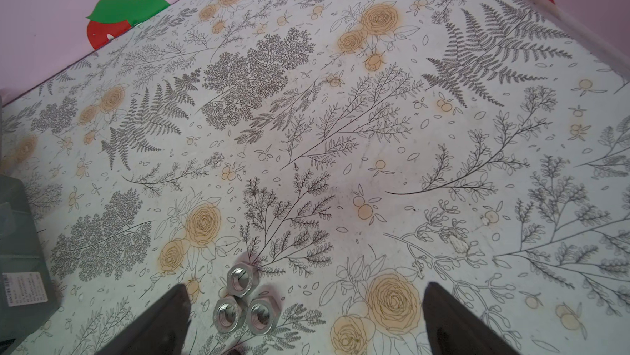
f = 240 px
**fingertips to the silver nut at (242,276) under 0.2 meters?**
yep

**quick check: the floral table cover at (347,124) left or right of the tool tip**
right

**From the camera, how far is the floral table cover at (347,124)?**
0.24 meters

